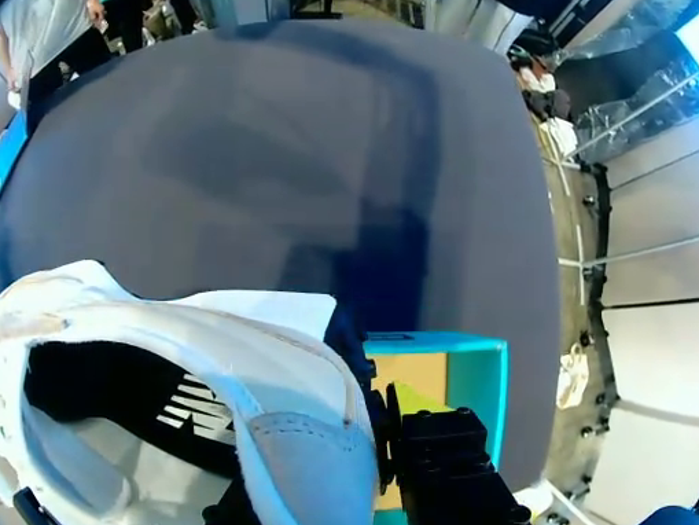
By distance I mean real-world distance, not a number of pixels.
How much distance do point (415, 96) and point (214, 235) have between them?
40.9 cm

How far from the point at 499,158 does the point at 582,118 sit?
1742 millimetres

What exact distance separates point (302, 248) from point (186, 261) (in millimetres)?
175

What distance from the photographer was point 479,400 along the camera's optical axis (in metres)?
0.28

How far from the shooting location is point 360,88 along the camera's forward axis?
17.58 inches

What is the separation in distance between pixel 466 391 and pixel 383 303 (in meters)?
0.16

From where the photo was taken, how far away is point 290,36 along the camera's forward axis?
1.514 ft

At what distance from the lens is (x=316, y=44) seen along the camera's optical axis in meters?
0.46

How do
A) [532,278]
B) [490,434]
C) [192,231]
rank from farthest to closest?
[532,278] > [192,231] > [490,434]

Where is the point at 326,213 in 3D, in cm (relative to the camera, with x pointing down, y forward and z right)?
(-6.8, 40.2, -3.3)

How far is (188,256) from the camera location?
0.38 metres

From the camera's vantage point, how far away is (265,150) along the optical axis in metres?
0.41

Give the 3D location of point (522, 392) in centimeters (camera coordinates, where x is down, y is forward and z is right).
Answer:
(21.4, 38.2, 28.3)

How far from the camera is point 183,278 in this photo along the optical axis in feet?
1.21

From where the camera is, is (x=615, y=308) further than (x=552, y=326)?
Yes

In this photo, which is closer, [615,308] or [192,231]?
[192,231]

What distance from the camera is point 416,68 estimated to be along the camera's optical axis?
470 mm

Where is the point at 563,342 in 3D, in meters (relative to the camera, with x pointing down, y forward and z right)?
(0.425, 1.200, 1.139)

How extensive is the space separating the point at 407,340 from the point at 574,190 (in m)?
1.80

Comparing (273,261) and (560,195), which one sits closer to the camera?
(273,261)

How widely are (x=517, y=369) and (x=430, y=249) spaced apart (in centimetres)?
24.3

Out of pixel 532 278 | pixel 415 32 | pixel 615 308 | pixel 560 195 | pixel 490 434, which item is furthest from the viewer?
pixel 560 195

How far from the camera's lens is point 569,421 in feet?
3.69
